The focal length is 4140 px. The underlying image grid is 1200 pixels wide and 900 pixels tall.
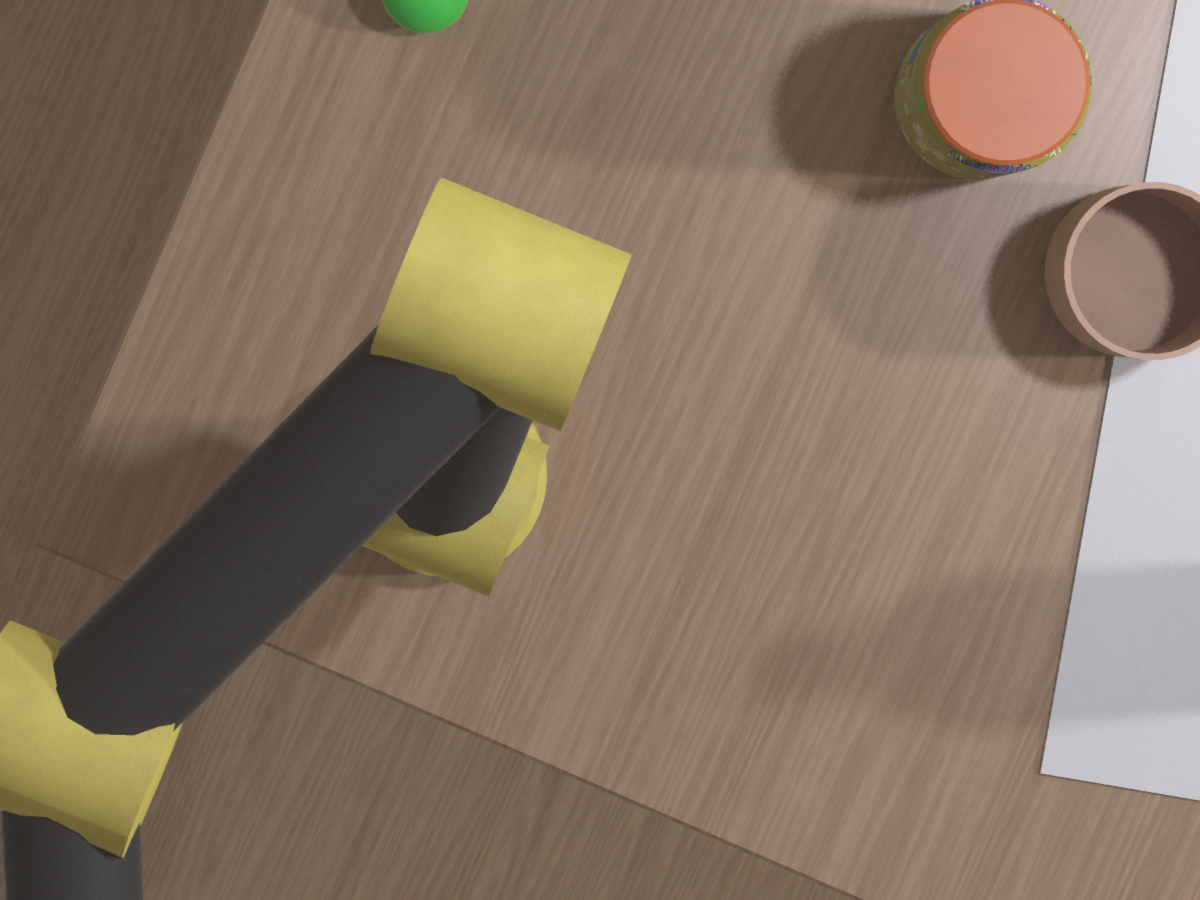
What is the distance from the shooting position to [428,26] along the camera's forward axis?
1.962 metres

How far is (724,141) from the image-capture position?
199.6 cm

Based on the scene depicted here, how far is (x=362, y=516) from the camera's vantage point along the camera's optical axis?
1.608m

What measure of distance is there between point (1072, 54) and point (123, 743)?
534 millimetres

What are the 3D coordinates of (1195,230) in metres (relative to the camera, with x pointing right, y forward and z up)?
(0.286, 1.991, 0.106)

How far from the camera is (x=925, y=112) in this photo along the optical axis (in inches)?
73.44

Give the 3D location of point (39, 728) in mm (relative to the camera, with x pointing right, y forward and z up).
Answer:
(-223, 1648, -111)

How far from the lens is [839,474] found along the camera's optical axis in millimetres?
2003

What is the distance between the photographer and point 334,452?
1.594m

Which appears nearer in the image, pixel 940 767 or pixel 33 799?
pixel 33 799

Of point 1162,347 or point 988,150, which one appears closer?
point 988,150

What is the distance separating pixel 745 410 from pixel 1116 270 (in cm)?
19.1

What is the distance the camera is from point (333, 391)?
62.96 inches

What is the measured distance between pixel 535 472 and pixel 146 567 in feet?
0.802

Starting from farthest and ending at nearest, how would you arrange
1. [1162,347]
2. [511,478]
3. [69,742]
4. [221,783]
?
1. [221,783]
2. [1162,347]
3. [511,478]
4. [69,742]

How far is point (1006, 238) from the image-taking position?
1998mm

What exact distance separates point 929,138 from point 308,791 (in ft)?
3.285

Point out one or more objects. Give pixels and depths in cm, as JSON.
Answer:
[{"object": "jar", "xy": [993, 89], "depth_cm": 184.8}]
